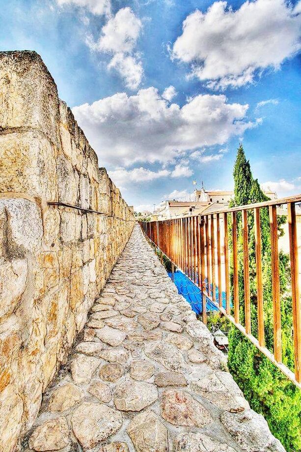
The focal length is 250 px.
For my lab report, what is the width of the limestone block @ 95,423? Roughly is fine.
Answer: roughly 0.3 m
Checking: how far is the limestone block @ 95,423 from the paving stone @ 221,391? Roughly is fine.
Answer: They're about 0.8 m apart.
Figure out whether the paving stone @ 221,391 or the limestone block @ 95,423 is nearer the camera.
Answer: The limestone block is in front.
